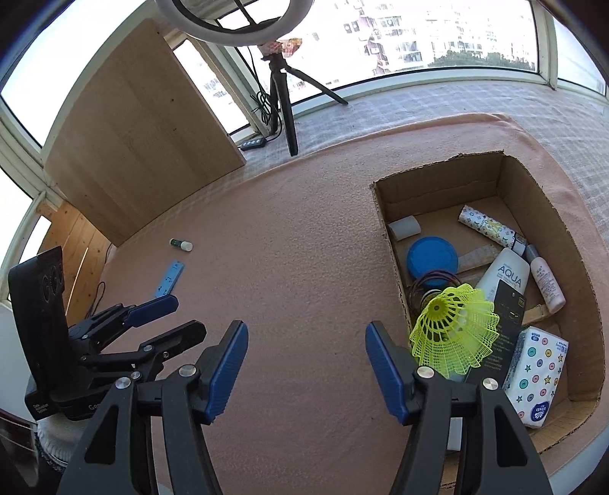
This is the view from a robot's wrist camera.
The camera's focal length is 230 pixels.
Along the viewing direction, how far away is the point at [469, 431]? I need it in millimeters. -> 52 millimeters.
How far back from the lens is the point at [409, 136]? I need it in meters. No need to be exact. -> 0.30 meters.
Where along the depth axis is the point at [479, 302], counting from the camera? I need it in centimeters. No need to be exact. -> 13 centimeters.
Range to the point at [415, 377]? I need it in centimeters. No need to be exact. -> 7 centimeters.
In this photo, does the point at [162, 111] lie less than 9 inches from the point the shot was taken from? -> No.
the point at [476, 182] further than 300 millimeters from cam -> No.
